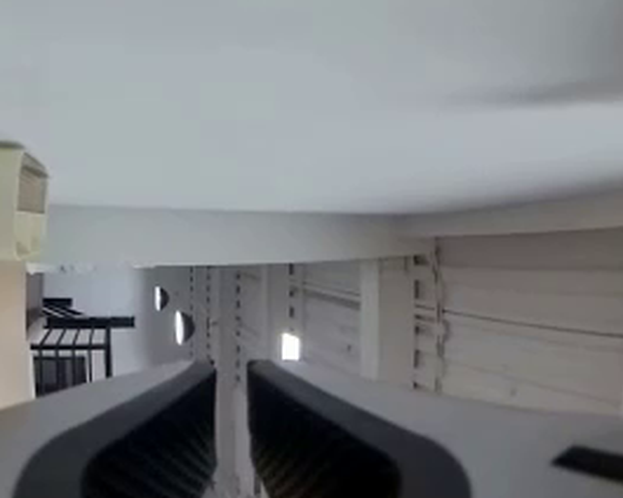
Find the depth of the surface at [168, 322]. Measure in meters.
5.95 m
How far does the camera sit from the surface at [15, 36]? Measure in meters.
0.14 m
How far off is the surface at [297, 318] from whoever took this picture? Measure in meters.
3.62 m
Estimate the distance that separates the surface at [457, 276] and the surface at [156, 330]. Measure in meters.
5.32 m
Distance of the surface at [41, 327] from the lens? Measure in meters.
3.13 m
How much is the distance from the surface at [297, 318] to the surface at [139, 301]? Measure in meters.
3.54 m
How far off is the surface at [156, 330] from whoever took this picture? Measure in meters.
5.86 m
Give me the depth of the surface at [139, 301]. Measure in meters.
5.75 m
